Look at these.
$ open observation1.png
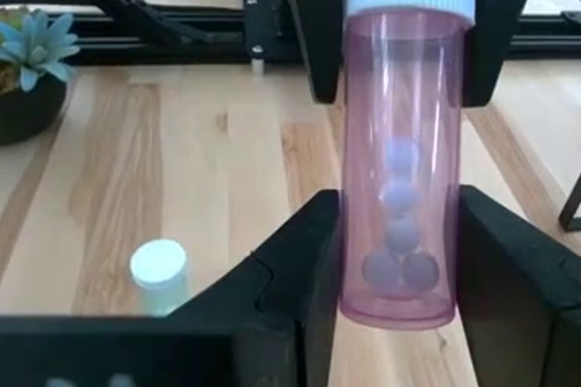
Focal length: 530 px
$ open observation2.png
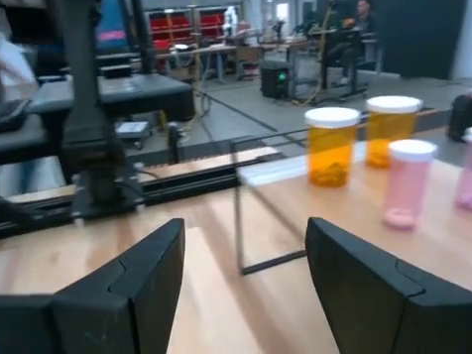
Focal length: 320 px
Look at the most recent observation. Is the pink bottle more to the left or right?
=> Right.
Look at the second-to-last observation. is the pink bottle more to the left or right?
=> Right.
